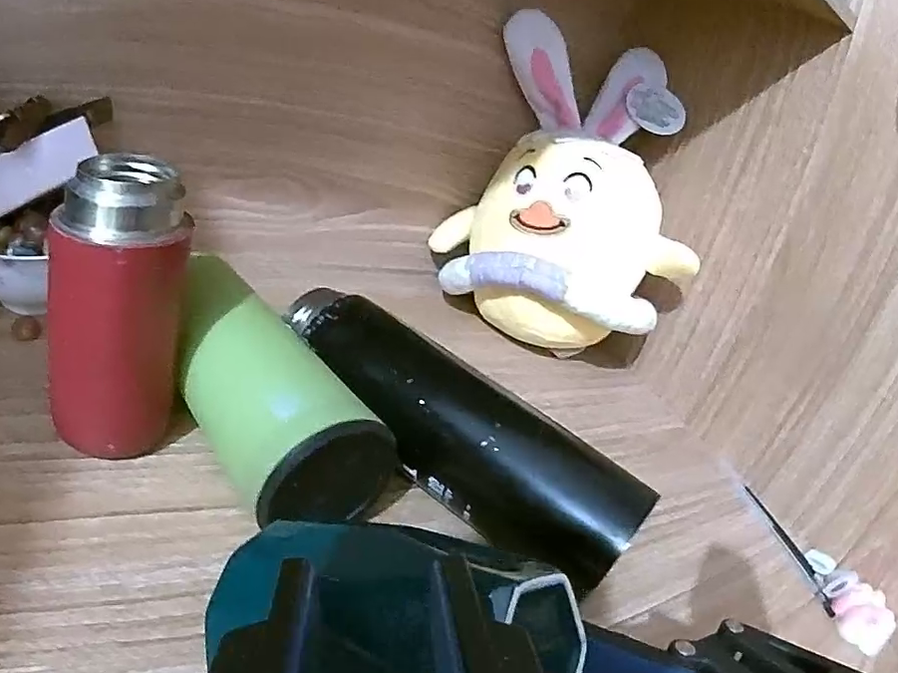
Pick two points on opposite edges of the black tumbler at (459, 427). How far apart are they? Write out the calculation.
Actual span ≈ 5.9 cm
Edges: (420, 486), (490, 381)
Apparent span = √((490 − 420)² + (486 − 381)²) = 126 px
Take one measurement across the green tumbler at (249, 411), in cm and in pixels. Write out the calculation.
Actual span ≈ 5.8 cm
Edges: (213, 447), (311, 352)
Apparent span = √((311 − 213)² + (447 − 352)²) = 136 px
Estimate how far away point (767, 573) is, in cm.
33.0
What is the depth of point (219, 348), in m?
0.26
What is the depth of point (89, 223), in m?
0.20
